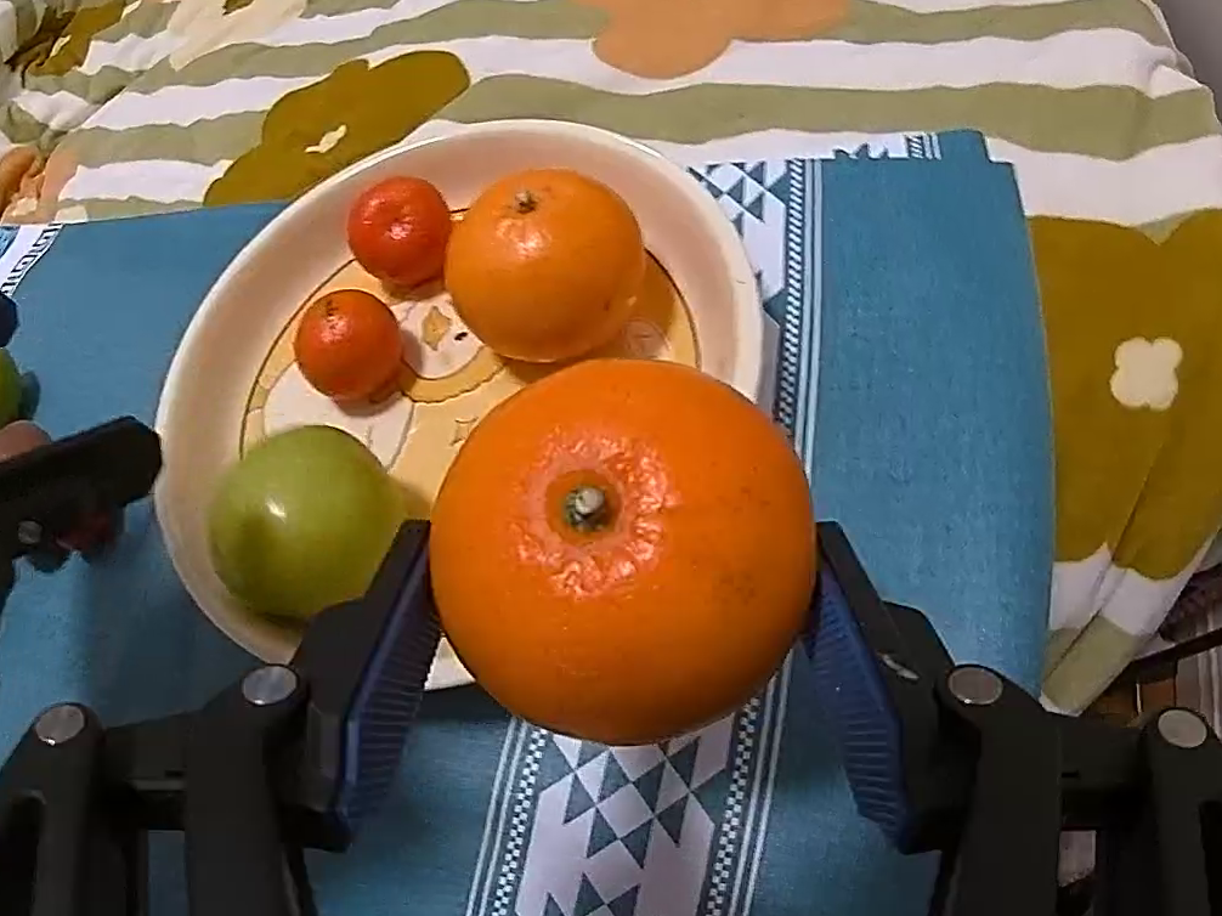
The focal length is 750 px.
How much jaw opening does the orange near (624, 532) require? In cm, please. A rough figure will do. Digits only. 5
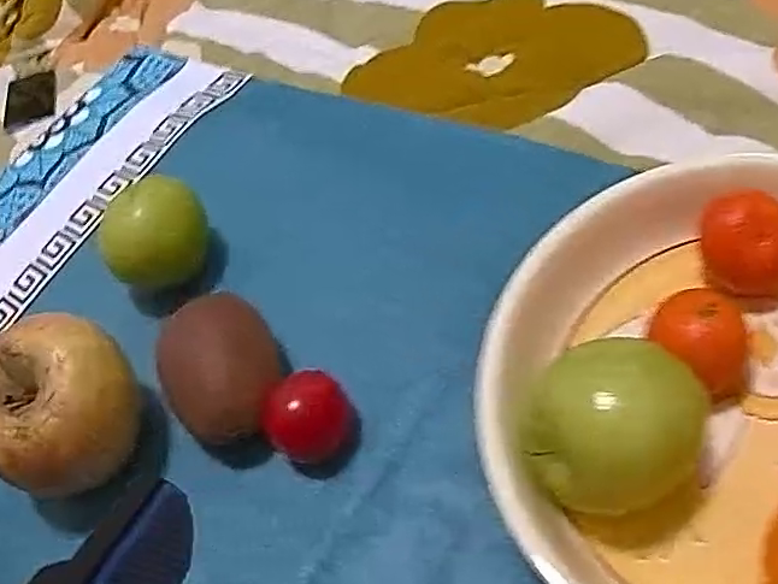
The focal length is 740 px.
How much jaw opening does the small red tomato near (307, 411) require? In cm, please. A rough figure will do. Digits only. 3
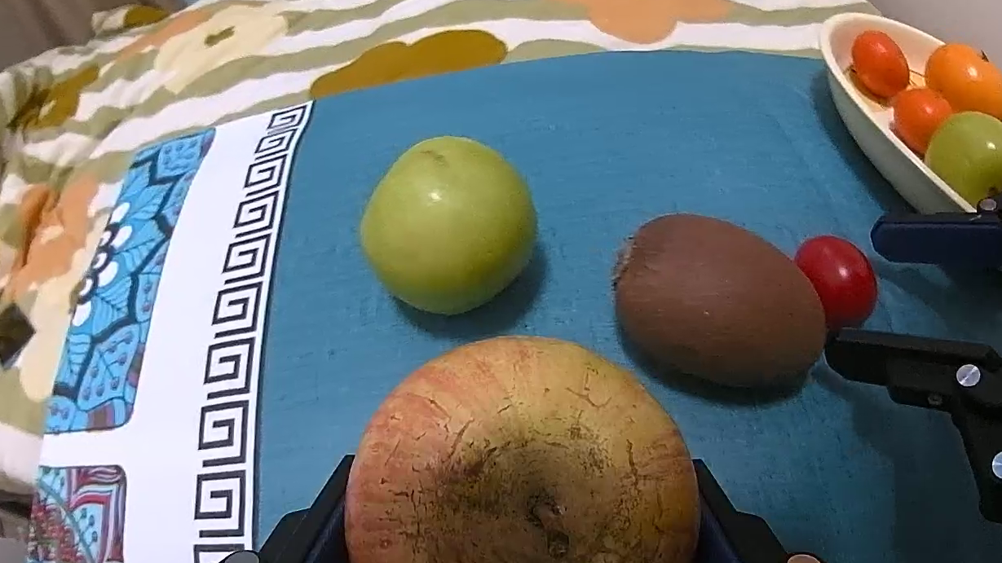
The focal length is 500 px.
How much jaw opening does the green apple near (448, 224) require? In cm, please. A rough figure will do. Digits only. 5
